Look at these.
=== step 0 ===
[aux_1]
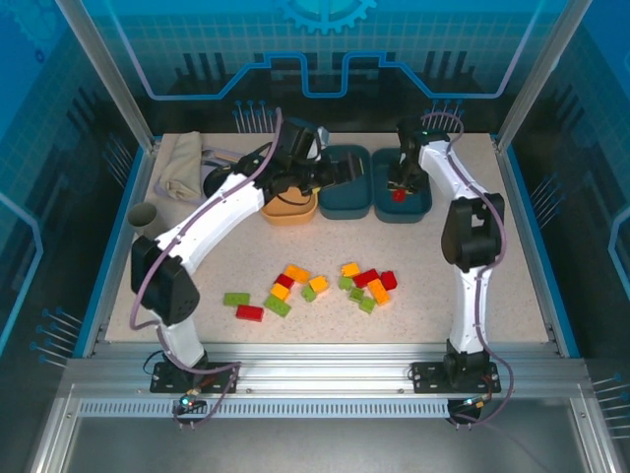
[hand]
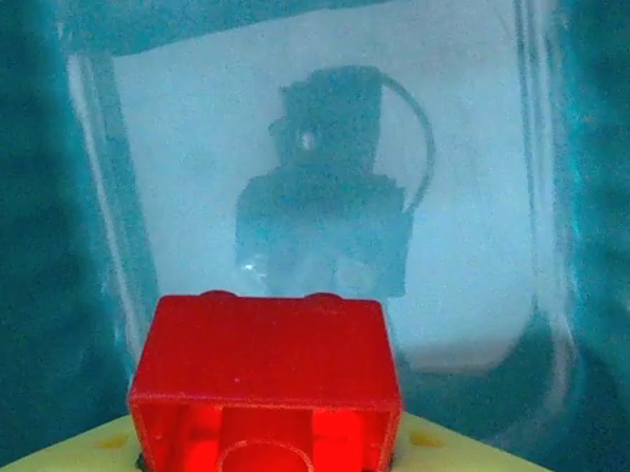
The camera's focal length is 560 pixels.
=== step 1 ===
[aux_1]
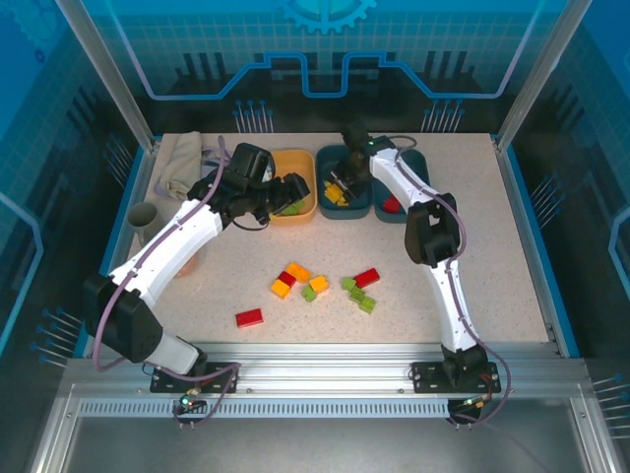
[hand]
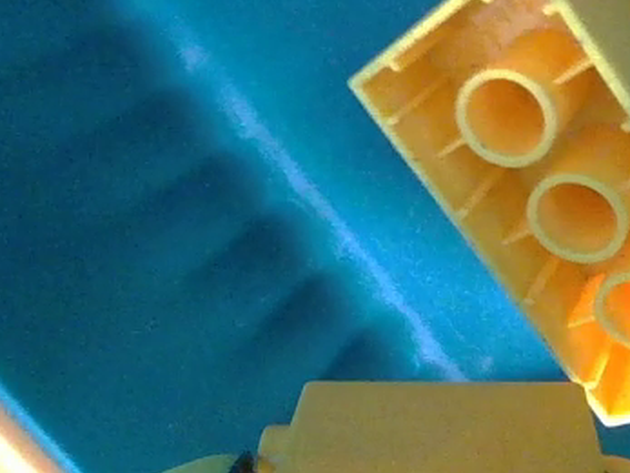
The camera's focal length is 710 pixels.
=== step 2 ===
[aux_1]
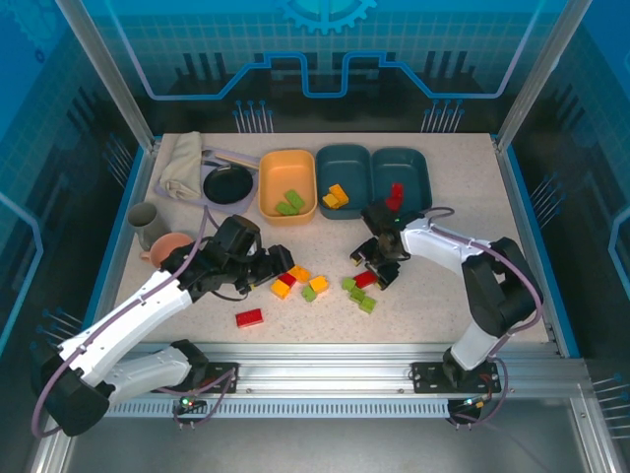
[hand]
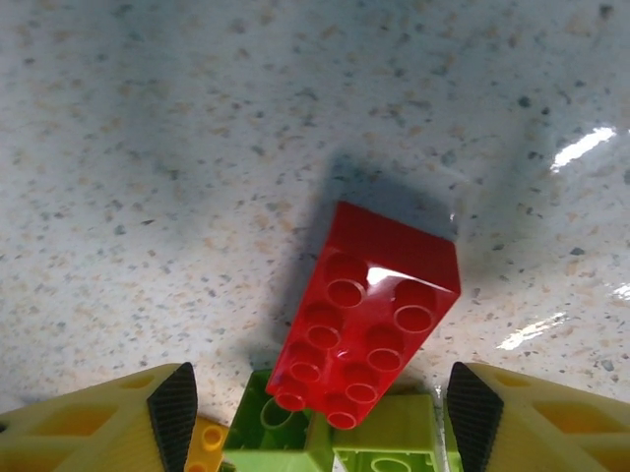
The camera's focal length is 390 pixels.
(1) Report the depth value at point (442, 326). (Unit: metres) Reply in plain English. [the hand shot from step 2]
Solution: The z-distance from the camera to point (442, 326) is 0.114 metres.
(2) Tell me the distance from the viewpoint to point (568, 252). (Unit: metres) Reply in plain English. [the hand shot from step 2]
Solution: The range from the camera to point (568, 252) is 0.092 metres.
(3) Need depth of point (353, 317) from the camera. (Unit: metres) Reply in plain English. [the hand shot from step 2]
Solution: The estimated depth of point (353, 317) from the camera is 0.092 metres.
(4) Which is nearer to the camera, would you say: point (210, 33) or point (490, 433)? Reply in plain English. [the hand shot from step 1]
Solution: Of the two, point (210, 33) and point (490, 433), the one nearest the camera is point (490, 433).
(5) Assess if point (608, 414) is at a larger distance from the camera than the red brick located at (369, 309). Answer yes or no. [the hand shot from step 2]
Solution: no
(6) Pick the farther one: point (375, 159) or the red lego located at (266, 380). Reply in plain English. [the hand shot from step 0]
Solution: Out of point (375, 159) and the red lego located at (266, 380), the one further from the camera is point (375, 159).
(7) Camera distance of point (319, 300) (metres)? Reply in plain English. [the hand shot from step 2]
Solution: Measured from the camera, point (319, 300) is 0.093 metres away.
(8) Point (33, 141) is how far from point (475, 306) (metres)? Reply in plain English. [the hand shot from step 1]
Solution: A straight line from point (475, 306) to point (33, 141) would be 0.084 metres long.
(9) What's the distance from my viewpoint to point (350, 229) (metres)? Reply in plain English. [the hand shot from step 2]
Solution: The camera is separated from point (350, 229) by 0.089 metres.
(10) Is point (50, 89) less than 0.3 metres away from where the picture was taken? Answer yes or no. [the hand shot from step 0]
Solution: yes
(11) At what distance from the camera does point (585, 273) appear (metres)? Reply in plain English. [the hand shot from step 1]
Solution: Point (585, 273) appears at a camera distance of 0.105 metres.
